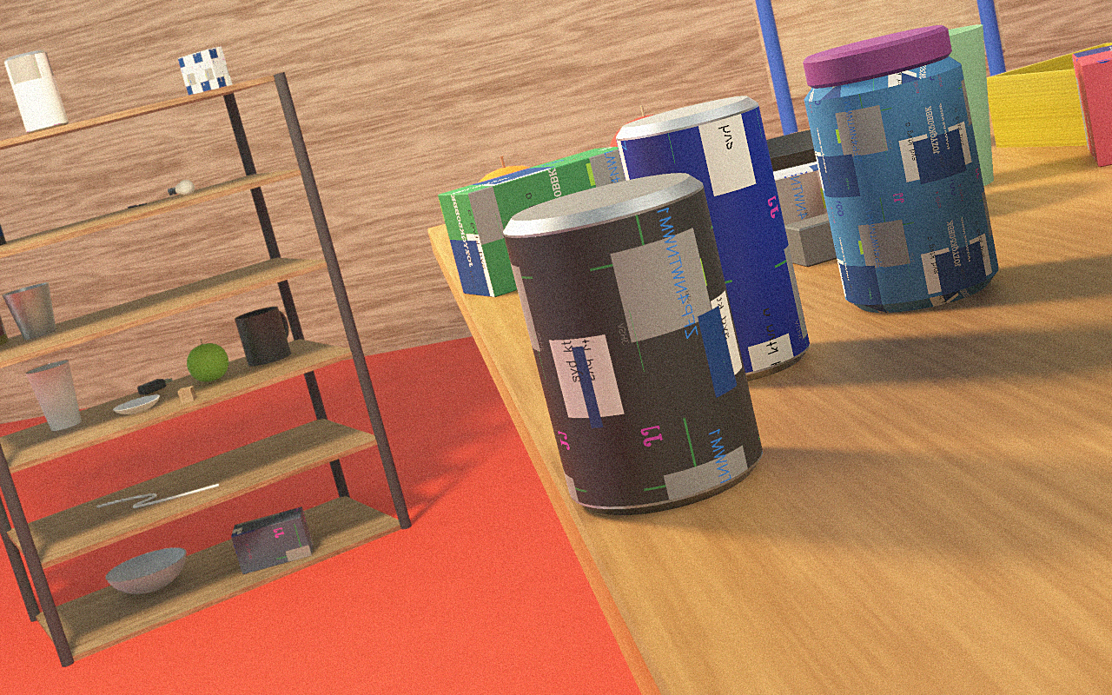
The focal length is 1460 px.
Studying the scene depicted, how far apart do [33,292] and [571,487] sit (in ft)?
6.895

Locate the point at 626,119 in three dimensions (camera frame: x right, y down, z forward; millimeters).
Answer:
(191, -614, 3931)

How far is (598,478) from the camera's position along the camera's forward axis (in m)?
0.519

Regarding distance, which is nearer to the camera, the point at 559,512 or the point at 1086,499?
the point at 1086,499

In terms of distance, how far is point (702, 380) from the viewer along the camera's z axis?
508 millimetres

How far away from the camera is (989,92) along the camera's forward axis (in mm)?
1144

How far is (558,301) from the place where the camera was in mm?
504

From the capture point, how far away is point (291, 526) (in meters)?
2.534

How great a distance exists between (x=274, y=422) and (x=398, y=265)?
2.300 feet

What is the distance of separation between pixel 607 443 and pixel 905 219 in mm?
253

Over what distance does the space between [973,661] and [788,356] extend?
31.1cm

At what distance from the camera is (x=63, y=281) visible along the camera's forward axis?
4530mm

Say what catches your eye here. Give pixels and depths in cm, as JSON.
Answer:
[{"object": "can", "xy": [635, 344], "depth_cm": 49.9}]

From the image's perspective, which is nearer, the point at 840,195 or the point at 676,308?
the point at 676,308

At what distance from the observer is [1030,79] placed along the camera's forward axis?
1.095m

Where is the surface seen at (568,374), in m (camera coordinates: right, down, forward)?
(0.004, 0.010, 0.512)

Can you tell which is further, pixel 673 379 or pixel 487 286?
pixel 487 286

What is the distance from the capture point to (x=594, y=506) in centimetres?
52.5
